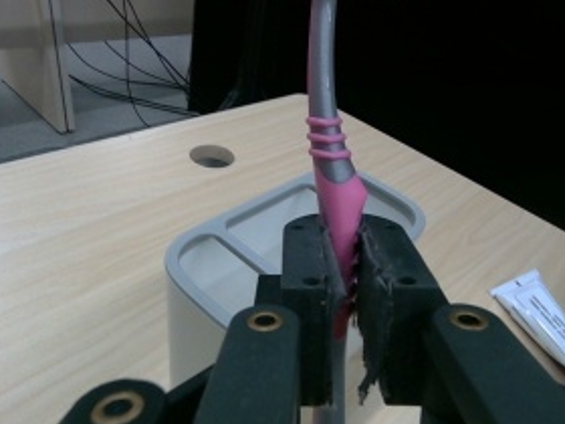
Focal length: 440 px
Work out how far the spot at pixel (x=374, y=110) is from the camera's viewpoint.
44.2 inches
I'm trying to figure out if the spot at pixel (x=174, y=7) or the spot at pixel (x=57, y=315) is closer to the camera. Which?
the spot at pixel (x=57, y=315)
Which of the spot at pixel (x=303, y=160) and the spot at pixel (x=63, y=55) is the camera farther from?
the spot at pixel (x=63, y=55)
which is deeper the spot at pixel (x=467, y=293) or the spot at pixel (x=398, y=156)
the spot at pixel (x=398, y=156)
